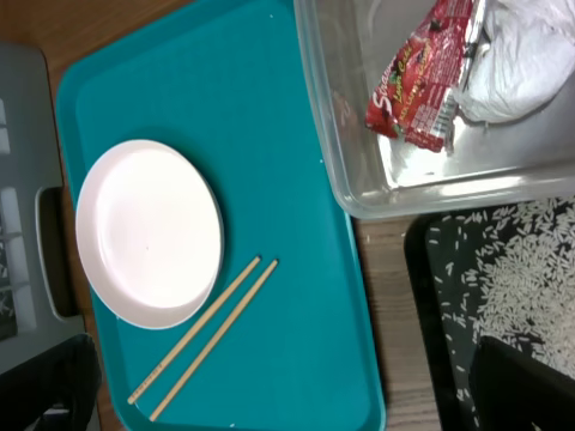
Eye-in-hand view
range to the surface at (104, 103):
16.4 inches
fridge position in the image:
not in the image
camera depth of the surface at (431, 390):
11.9 inches
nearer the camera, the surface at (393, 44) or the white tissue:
the white tissue
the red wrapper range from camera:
10.4 inches
